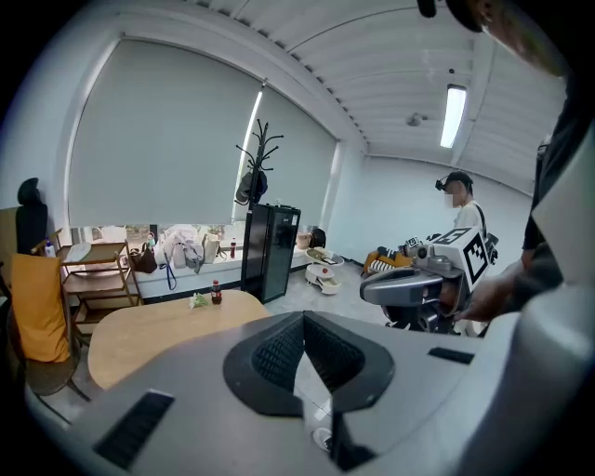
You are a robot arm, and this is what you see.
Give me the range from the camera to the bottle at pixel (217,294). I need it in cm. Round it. 72 cm.
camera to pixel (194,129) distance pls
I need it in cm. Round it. 95 cm.
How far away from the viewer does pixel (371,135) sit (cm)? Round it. 232 cm.
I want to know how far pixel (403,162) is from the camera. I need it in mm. 2480 mm.
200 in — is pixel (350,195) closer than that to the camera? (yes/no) Yes.
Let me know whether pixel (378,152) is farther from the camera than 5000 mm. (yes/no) No.
